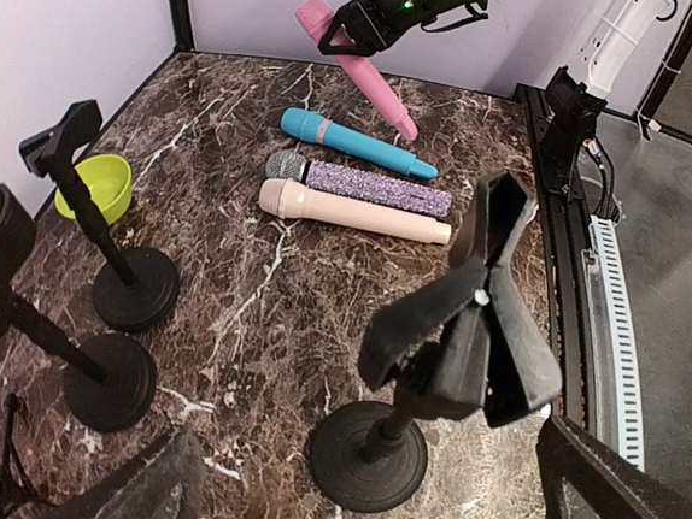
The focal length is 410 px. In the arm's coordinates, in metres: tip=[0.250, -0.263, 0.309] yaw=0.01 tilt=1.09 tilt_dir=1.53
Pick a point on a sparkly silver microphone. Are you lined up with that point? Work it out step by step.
Sparkly silver microphone: pixel (333, 178)
Spot straight below the gripper: (338, 493)
Gap right in the image: about -0.016 m
Gap up in the image: about 0.350 m
Image right, in the arm's axes = (cos(yaw), sin(yaw)) = (cos(0.01), sin(0.01)) = (1.000, 0.010)
Image up, in the arm's axes = (-sin(yaw), cos(yaw)) = (-0.010, 1.000)
Move = gap right * image right + gap up * image up = -0.016 * (1.000, 0.010) + 0.350 * (-0.010, 1.000) = (-0.019, 0.350) m
Goal = tip + move = (0.250, -0.263) + (-0.019, 0.350) = (0.231, 0.087) m
Distance to move = sqrt((-0.019)^2 + 0.350^2) = 0.351 m
Lined up (within 0.02 m)? 0.351 >= 0.02, so no
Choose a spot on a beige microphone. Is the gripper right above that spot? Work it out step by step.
Beige microphone: pixel (285, 199)
Spot straight below the gripper: (338, 493)
Gap right in the image: about -0.072 m
Gap up in the image: about 0.314 m
Image right, in the arm's axes = (cos(yaw), sin(yaw)) = (cos(0.01), sin(0.01)) = (1.000, 0.010)
Image up, in the arm's axes = (-sin(yaw), cos(yaw)) = (-0.010, 1.000)
Move = gap right * image right + gap up * image up = -0.072 * (1.000, 0.010) + 0.314 * (-0.010, 1.000) = (-0.075, 0.313) m
Goal = tip + move = (0.250, -0.263) + (-0.075, 0.313) = (0.175, 0.050) m
Distance to move = sqrt((-0.075)^2 + 0.313^2) = 0.322 m
Lined up (within 0.02 m)? 0.322 >= 0.02, so no
